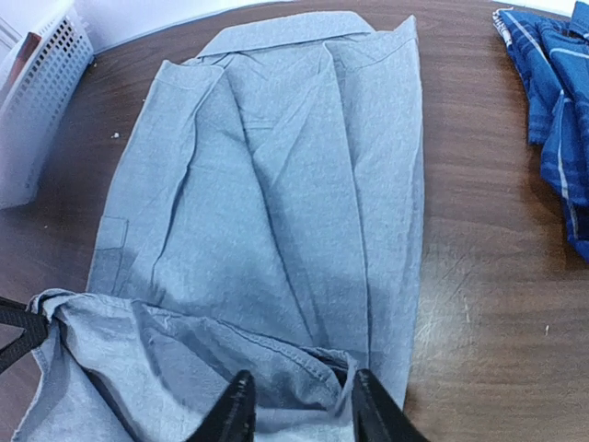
Estimate depth: the blue plaid shirt located at (557,110). A rough figure will do.
Roughly 0.14 meters from the viewpoint.

If you stretched a string from the light grey shirt located at (277,184) straight to the white slatted basket located at (37,102), how long would it be? A rough figure will do.
About 0.36 meters apart.

Distance from camera: which is greater, the light grey shirt located at (277,184) or the white slatted basket located at (37,102)?
The white slatted basket is further away.

What's the distance to pixel (243,17) from the camera position? A rough figure will do.
Approximately 0.30 meters.

Estimate the distance between the camera and pixel (417,304). A rough figure will do.
0.16 meters or so.

How far off is pixel (344,153) from whoever took this picture? A rough figure will do.
Around 0.19 meters.

